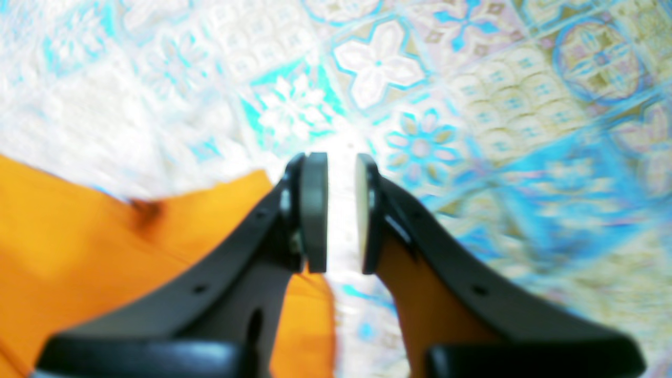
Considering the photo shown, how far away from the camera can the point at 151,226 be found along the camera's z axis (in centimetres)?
25.4

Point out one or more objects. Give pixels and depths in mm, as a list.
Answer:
- t-shirt (104,252): 252 mm

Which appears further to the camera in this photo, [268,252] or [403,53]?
[403,53]

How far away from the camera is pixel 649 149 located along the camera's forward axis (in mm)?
237

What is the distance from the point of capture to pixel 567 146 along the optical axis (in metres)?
0.24

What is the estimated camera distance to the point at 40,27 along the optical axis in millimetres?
300

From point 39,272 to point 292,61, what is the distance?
0.983 feet

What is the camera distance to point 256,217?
85mm

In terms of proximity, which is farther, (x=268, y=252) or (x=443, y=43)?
(x=443, y=43)

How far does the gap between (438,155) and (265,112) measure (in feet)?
0.53

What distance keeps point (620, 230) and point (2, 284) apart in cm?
53.0

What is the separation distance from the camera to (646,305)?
0.696 feet

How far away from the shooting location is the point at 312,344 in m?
0.22

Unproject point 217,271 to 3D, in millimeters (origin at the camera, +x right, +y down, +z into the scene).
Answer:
(-26, 18, 63)

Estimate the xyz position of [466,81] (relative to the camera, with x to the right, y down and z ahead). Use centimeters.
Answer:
(11.9, -9.9, 26.0)

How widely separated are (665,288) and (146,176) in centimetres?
43.7

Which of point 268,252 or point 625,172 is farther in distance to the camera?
point 625,172

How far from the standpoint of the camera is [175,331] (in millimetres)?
46
